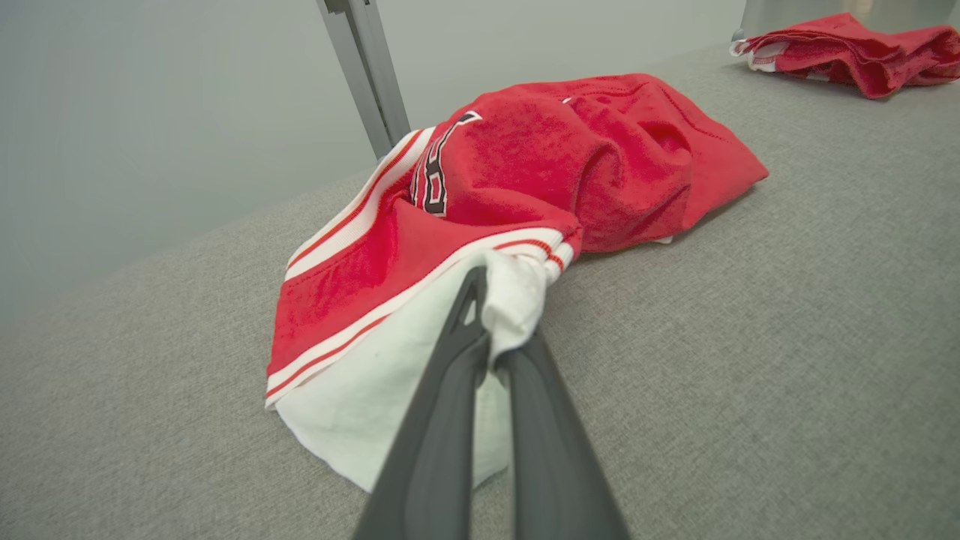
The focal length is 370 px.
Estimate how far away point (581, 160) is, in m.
0.180
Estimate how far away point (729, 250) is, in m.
0.206
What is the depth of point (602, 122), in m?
0.212
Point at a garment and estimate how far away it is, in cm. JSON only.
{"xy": [571, 167], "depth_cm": 18.0}
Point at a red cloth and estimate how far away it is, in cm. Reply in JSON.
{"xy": [841, 53], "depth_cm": 31.5}
